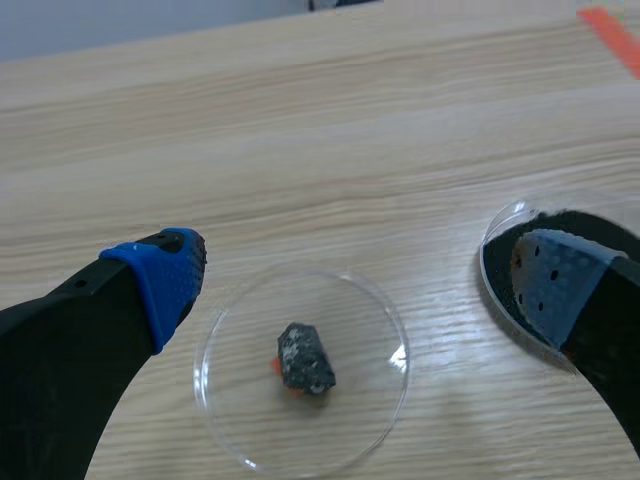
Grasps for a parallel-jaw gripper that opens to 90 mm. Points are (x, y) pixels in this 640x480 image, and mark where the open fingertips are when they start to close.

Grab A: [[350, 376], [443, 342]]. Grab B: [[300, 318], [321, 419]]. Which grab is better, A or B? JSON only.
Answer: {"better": "B", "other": "misses"}

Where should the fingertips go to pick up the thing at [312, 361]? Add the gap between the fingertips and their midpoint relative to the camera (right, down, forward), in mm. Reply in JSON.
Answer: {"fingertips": [[259, 381], [354, 351]], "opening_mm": 41, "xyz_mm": [-7, 50, 166]}

